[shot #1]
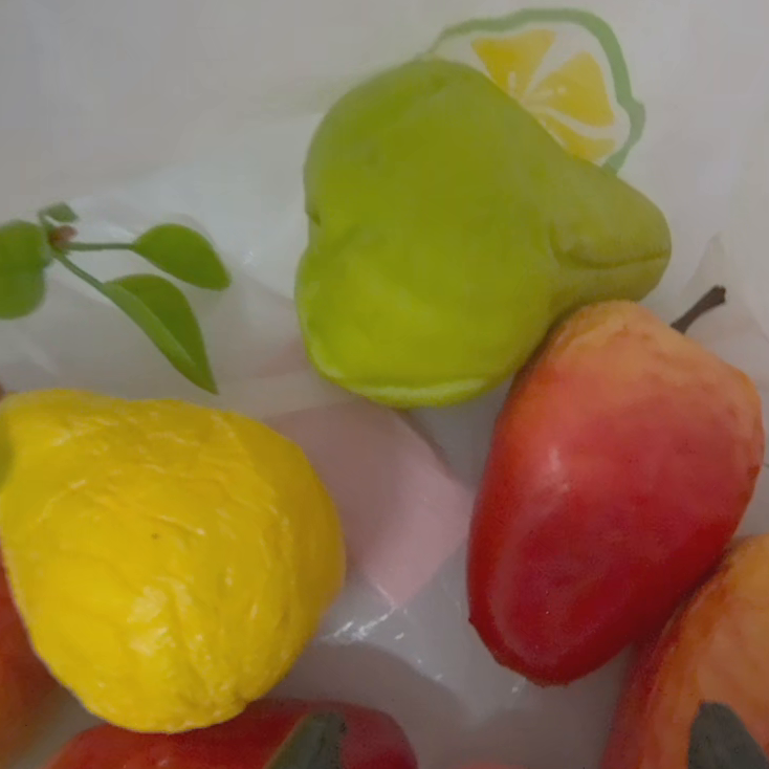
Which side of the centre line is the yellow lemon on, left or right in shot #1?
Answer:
left
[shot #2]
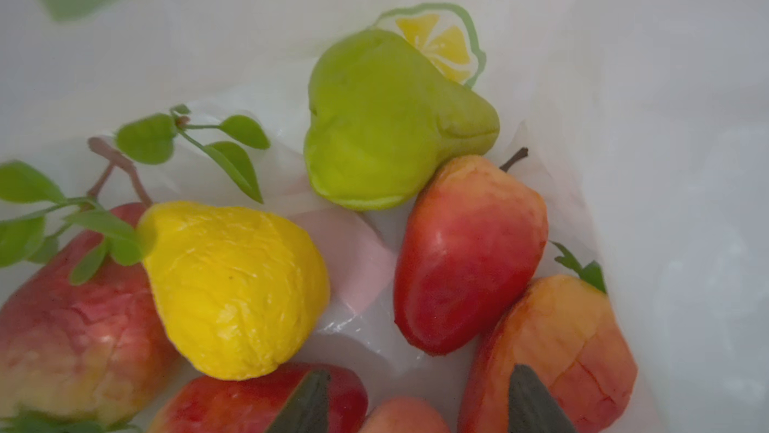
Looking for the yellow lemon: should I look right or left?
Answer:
left
